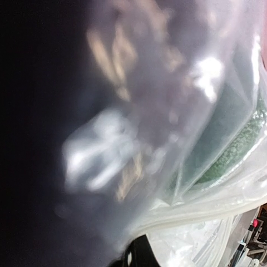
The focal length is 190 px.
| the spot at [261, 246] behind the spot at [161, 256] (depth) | 152.1 centimeters |
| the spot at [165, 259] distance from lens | 17.7 centimeters |
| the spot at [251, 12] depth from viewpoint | 24.6 centimeters |
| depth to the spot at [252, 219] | 68.2 centimeters |
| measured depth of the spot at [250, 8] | 24.2 centimeters |
